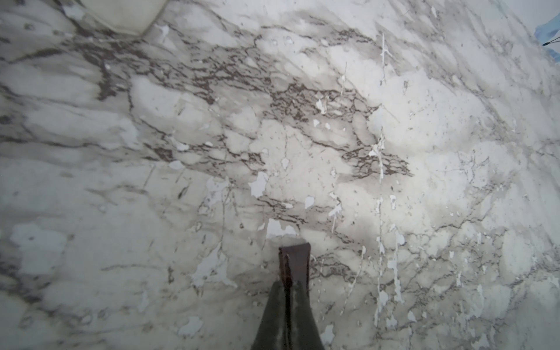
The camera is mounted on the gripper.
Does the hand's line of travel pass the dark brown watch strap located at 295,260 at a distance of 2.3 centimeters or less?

yes

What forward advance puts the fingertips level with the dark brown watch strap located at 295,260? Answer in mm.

8 millimeters

